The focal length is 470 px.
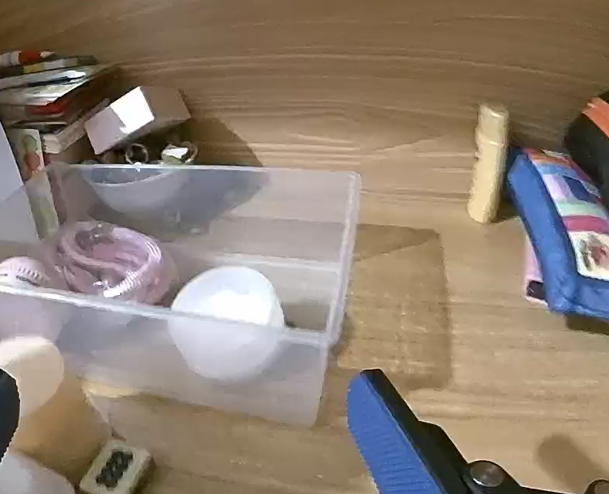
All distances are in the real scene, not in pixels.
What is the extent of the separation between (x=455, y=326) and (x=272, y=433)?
0.14 m

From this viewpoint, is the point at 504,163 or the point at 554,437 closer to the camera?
the point at 554,437

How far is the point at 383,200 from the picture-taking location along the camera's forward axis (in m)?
0.45

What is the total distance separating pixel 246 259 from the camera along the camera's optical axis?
370 mm

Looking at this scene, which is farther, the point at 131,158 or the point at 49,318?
the point at 131,158

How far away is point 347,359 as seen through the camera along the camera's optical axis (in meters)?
0.28

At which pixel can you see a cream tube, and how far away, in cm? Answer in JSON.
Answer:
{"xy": [487, 175], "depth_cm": 37.7}

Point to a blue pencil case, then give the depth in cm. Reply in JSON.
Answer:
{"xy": [580, 242], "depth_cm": 27.3}

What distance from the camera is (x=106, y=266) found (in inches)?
12.61

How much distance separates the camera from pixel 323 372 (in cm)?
21.6

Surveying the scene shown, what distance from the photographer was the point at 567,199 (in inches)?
12.06

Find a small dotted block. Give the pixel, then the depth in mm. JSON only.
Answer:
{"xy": [114, 469], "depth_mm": 198}

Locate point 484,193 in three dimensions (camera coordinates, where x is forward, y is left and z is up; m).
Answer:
(0.390, -0.157, 0.045)

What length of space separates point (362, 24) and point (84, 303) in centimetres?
31.5

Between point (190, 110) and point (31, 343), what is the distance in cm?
30.2

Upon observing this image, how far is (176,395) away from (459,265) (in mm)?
231

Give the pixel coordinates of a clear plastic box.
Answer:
(145,348)

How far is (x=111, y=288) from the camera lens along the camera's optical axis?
301 millimetres

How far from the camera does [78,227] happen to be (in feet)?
1.16

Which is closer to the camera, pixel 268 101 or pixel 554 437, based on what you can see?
pixel 554 437

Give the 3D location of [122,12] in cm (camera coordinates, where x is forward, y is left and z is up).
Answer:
(39.0, 16.1, 22.6)
